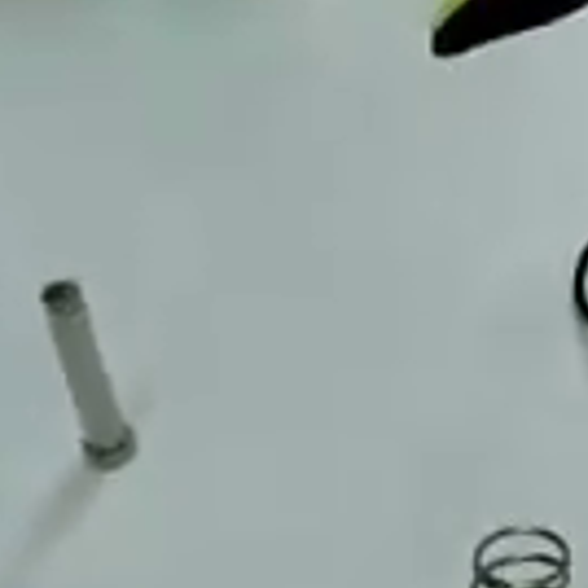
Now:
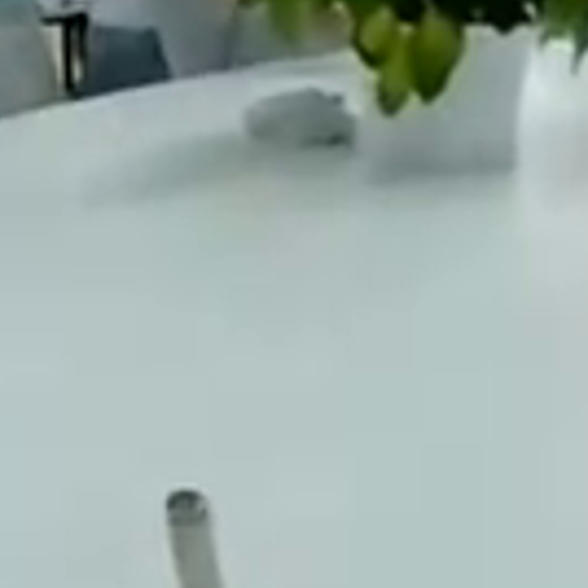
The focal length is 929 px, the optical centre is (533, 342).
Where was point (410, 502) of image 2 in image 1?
[262, 255]
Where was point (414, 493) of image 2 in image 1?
[264, 246]
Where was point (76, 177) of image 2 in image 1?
out of view
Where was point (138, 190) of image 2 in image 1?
out of view
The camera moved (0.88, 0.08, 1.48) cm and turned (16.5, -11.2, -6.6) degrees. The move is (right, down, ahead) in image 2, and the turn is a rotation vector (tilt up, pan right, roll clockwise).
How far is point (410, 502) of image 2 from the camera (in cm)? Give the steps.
Same point in image 1: (262, 255)
Lens distortion: too large to triangulate
Depth by eye: about 32.9 cm
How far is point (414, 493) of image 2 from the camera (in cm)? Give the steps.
Same point in image 1: (264, 246)
Lens distortion: too large to triangulate
Depth by eye: about 33.6 cm
